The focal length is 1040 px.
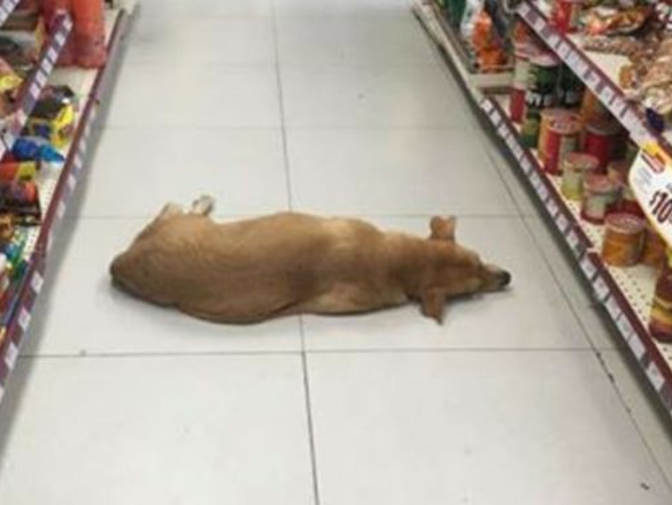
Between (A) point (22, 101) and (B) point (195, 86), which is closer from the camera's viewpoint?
(A) point (22, 101)

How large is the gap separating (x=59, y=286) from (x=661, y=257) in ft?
5.30

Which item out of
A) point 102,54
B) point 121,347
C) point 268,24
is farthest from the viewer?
point 268,24

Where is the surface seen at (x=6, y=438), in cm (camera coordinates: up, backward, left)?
(-41, -229, 73)

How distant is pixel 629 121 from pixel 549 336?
0.61 meters

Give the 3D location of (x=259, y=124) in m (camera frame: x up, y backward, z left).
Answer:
(0.50, -4.02, 0.30)

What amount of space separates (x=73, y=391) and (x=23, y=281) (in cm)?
29

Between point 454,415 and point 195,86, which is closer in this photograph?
point 454,415

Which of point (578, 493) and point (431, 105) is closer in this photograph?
point (578, 493)

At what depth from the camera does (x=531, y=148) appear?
135 inches

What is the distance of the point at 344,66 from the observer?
15.5 feet

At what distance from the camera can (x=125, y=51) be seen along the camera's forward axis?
15.7 feet

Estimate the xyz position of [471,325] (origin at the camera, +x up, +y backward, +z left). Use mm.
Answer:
(-195, -2789, -361)

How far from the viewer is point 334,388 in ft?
8.26

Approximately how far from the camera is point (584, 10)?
3.13 meters

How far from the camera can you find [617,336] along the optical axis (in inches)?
110

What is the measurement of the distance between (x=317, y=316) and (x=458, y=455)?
62cm

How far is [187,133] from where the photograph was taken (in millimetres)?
3919

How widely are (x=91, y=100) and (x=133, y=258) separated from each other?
1.02m

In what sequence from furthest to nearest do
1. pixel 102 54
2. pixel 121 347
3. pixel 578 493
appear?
pixel 102 54
pixel 121 347
pixel 578 493

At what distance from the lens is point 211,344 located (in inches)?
104

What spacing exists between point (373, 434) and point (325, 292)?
18.8 inches

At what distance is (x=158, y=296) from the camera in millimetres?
2732
